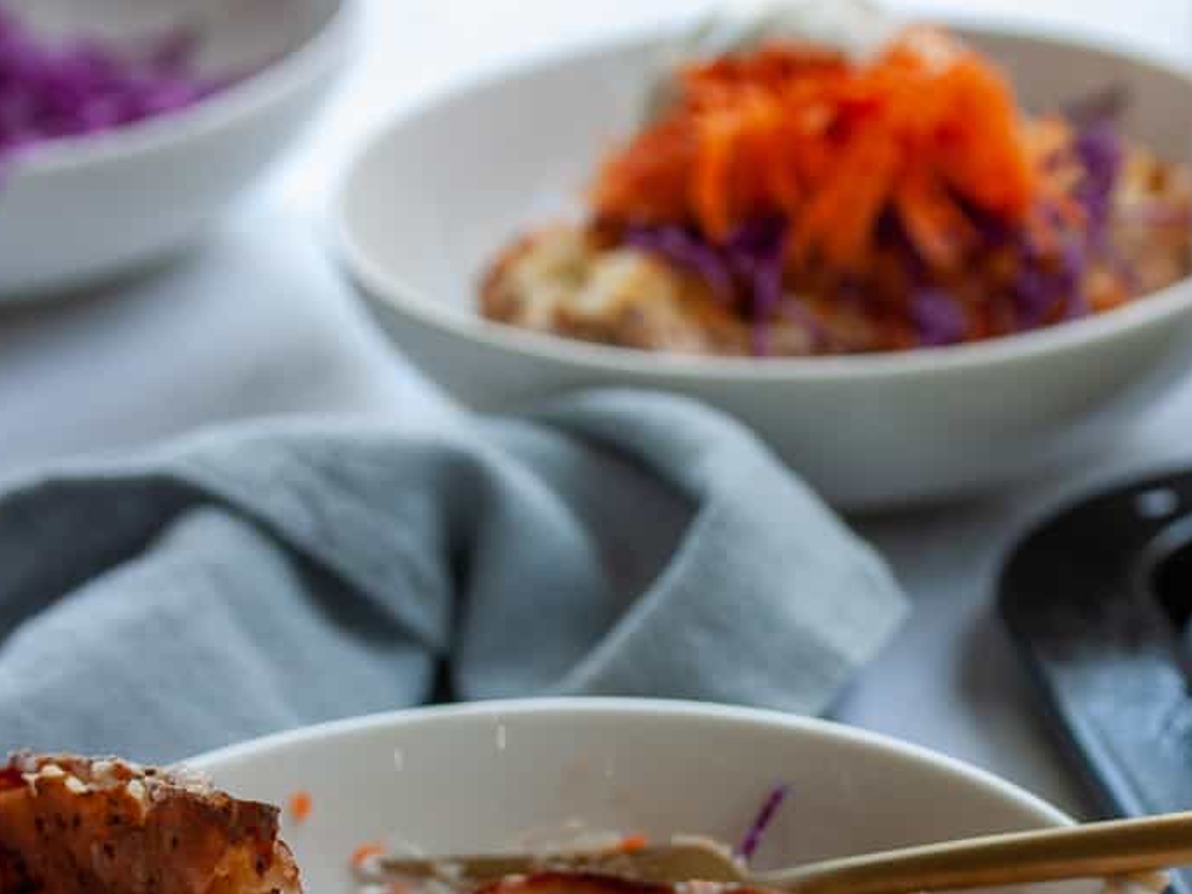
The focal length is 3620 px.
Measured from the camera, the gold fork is 22 in away.
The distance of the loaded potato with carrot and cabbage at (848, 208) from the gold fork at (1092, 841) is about 9 in.
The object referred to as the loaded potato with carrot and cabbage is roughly 6 in long.
